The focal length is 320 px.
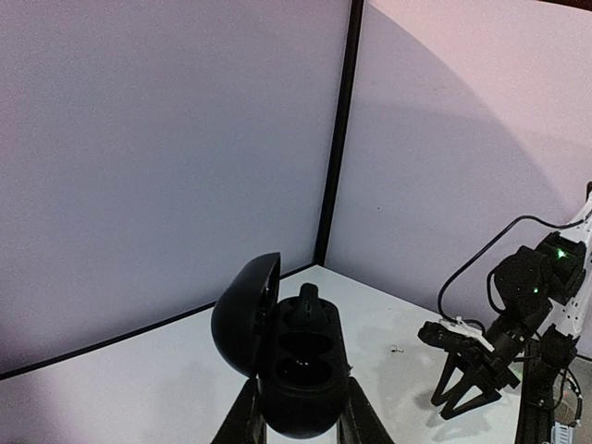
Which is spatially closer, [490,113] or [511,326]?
[511,326]

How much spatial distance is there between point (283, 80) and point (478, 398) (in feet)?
2.501

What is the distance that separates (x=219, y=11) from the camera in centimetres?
53.6

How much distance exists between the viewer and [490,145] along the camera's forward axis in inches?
27.66

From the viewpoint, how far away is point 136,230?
0.563 meters

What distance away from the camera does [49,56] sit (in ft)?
1.111

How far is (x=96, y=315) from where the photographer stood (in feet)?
1.745

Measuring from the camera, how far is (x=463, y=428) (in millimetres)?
411

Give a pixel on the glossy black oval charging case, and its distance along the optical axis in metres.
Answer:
[295,370], 0.079 metres

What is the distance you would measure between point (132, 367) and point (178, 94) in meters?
0.513

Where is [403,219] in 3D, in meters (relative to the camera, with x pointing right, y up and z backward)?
(0.341, 0.010, -0.902)

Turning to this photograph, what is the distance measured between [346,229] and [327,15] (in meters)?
0.679

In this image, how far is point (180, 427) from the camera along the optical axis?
390mm

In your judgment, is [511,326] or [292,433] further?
[511,326]

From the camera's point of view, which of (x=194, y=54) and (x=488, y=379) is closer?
(x=488, y=379)

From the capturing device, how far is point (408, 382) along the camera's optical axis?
1.763 feet

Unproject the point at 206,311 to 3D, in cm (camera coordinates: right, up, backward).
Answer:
(-19.3, -20.7, -71.0)

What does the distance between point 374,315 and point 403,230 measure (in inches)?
11.08
